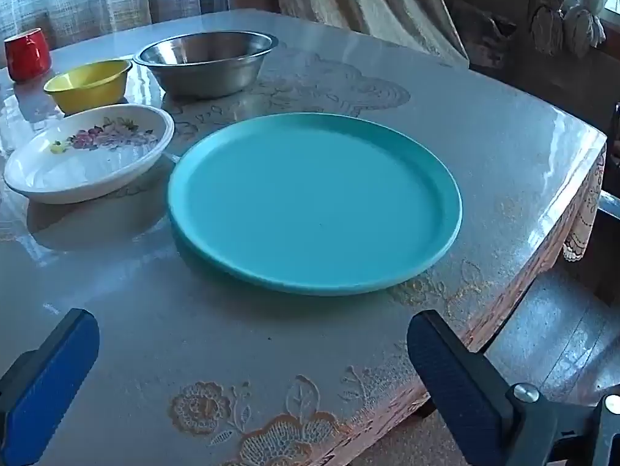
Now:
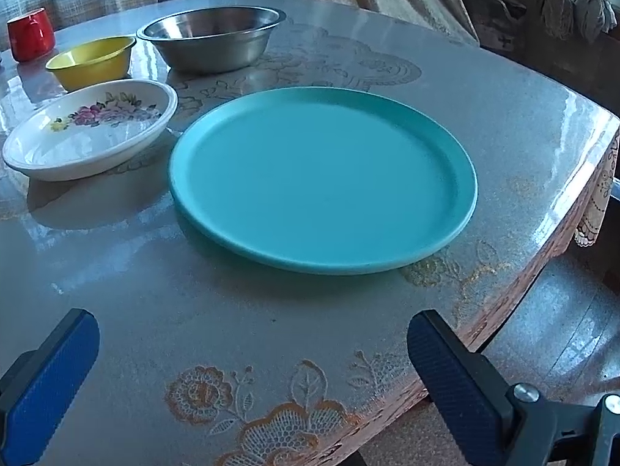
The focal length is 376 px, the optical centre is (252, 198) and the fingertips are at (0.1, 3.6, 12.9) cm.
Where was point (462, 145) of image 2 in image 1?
[448, 169]
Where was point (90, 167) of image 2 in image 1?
[90, 191]
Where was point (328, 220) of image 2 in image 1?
[319, 244]
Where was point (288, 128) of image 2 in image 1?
[281, 154]
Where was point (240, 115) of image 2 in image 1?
[235, 141]
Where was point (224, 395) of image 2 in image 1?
[223, 408]
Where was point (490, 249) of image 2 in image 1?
[475, 268]
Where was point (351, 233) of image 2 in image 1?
[342, 255]
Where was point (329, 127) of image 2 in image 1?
[321, 152]
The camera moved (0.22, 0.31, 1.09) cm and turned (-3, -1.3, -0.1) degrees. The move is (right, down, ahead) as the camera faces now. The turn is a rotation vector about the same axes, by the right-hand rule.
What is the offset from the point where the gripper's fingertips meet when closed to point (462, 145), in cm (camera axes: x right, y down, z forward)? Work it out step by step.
Same point in image 1: (448, 169)
Lens distortion: too large to triangulate
Depth by eye ≈ 26.4 cm
Right of the camera ≈ 16.8 cm
Down from the camera ≈ -4.2 cm
From the fingertips = (right, down, depth) - fingertips = (16.8, -4.2, 26.4) - (0.1, 3.6, 12.9) = (16.7, -7.8, 13.5) cm
If I closed now, would that point be between the fingertips? no
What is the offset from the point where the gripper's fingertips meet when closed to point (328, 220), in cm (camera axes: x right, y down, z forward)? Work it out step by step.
Same point in image 1: (319, 244)
Lens distortion: small
Corrected for the turn = (319, 244) rotated by (3, 1.3, 0.1) degrees = (327, 224)
Disparity in y = 224 - 220 = 4 px, too small to triangulate
Depth by eye ≈ 20.1 cm
Right of the camera = (x - centre x) · depth / focal length = (328 - 252) · 20.1 / 376 = 4.1 cm
Down from the camera = (y - centre y) · depth / focal length = (220 - 198) · 20.1 / 376 = 1.2 cm
From the fingertips = (right, down, depth) - fingertips = (4.1, 1.2, 20.1) - (0.1, 3.6, 12.9) = (4.0, -2.4, 7.2) cm
If I closed now, would that point be between the fingertips? no
